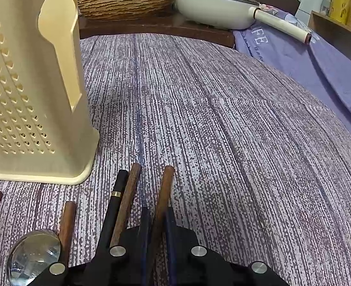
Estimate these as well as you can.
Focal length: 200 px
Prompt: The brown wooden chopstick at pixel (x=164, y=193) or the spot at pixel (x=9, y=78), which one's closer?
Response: The spot at pixel (x=9, y=78), by the look of it.

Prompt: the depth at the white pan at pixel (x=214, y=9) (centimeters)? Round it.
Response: About 47 centimeters.

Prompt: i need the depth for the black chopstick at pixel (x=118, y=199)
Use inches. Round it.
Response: Approximately 5 inches.

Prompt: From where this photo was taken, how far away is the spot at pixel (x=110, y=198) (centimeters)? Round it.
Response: Looks like 13 centimeters.

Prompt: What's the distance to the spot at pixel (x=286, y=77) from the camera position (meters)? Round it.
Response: Around 0.32 meters.

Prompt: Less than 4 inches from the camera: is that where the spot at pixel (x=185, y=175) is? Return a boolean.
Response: false

